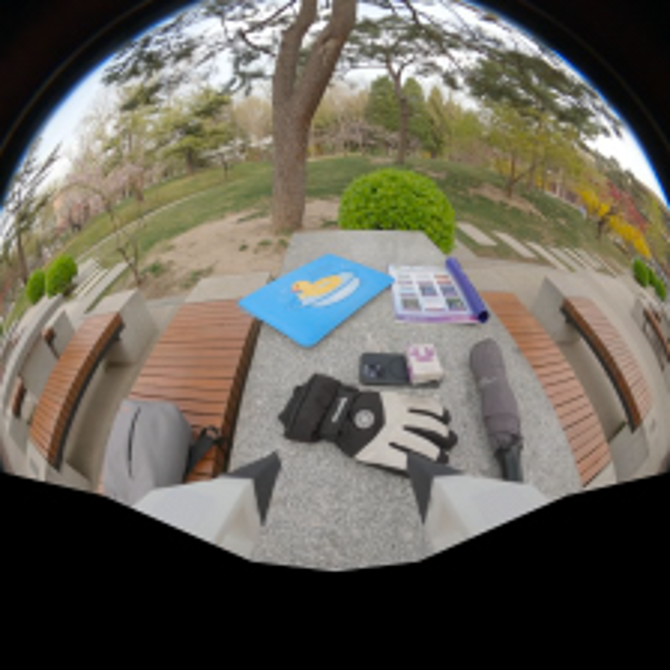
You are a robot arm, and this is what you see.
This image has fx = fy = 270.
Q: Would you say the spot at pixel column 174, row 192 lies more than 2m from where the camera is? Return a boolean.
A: true
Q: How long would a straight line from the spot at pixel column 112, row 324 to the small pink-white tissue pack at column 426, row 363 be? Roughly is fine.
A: 1.8m
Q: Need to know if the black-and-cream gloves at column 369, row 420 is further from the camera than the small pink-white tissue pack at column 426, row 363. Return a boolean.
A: false
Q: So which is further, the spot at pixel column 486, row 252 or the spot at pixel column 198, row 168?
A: the spot at pixel column 198, row 168
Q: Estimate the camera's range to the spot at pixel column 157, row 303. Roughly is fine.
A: 2.2m
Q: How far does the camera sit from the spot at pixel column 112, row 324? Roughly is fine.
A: 1.2m
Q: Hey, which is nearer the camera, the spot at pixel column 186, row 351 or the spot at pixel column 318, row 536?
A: the spot at pixel column 318, row 536
